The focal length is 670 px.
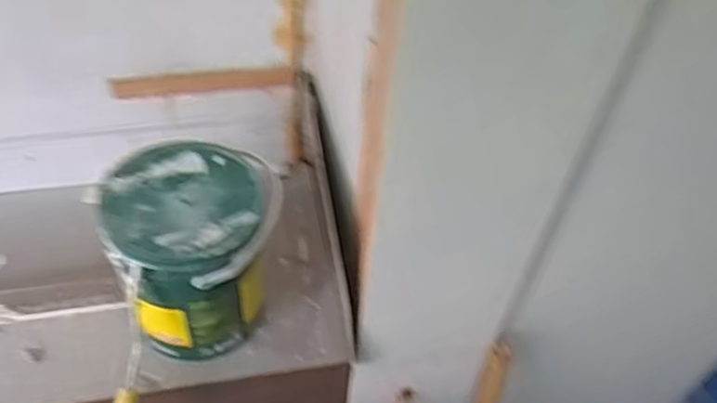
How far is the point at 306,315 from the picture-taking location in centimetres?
87.1

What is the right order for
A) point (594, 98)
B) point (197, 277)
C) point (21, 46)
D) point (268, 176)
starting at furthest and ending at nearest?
point (21, 46)
point (268, 176)
point (197, 277)
point (594, 98)

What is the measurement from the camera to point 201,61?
86.0 cm

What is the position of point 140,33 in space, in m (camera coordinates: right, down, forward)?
(-0.264, -0.203, 0.818)

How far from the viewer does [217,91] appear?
897mm

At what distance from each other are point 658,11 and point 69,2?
63.3 cm

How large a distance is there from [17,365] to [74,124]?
320 millimetres

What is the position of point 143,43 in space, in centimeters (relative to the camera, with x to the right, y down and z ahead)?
(-26.4, -19.4, 82.7)

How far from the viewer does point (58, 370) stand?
82.1cm

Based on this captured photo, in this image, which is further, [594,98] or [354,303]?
[354,303]

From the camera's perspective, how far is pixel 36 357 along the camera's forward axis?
817 millimetres

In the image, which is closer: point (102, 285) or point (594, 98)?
point (594, 98)

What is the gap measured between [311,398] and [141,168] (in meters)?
0.38

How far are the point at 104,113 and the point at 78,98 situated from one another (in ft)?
0.12

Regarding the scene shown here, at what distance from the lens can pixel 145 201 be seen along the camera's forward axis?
709 millimetres

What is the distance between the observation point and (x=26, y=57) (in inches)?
33.10

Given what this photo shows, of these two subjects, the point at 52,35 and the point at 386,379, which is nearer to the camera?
the point at 52,35

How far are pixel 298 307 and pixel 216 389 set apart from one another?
142mm

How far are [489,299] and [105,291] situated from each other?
49.9 centimetres

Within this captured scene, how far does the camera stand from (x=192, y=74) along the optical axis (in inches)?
34.27

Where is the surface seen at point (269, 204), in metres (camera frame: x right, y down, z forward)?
(-0.097, 0.004, 0.734)

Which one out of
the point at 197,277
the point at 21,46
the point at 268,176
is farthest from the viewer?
the point at 21,46

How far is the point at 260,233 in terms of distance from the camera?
716 millimetres
